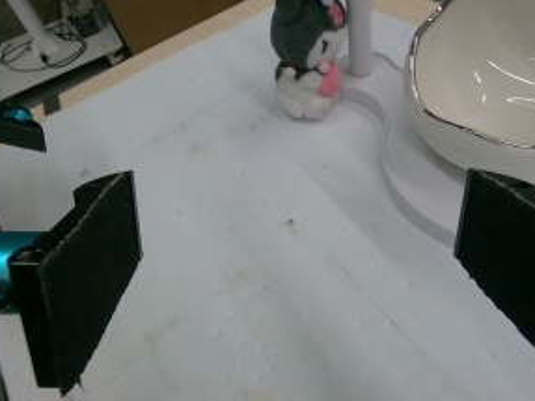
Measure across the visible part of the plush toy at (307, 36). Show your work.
Actual size ≈ 5.6 cm
Edge pixels: (271, 36), (343, 36)
Apparent size = 343 − 271 = 72 px
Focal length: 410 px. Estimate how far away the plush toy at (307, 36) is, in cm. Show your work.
Depth = focal length × actual size / apparent size = 410 × 5.6 / 72 = 31.9 cm
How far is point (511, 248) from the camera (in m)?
0.082
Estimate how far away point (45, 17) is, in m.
2.085
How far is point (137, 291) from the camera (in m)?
0.275
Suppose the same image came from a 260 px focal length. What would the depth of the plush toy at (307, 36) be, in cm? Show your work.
Depth = focal length × actual size / apparent size = 260 × 5.6 / 72 = 20.2 cm
